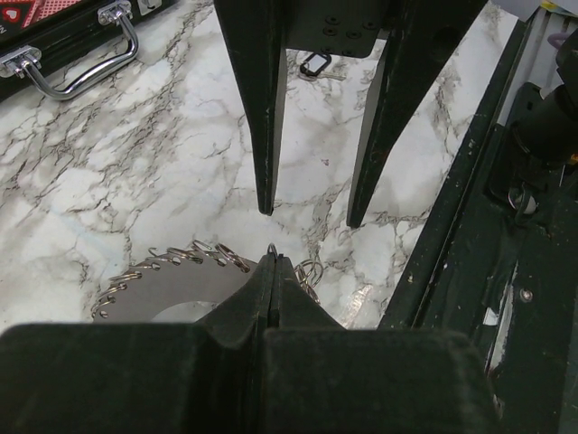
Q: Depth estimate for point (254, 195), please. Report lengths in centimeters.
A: 30.3 cm
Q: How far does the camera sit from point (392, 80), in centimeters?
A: 11.2 cm
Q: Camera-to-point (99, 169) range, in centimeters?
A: 28.6 cm
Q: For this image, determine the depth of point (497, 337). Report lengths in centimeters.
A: 28.8 cm
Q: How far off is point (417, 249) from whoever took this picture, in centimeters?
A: 31.3 cm
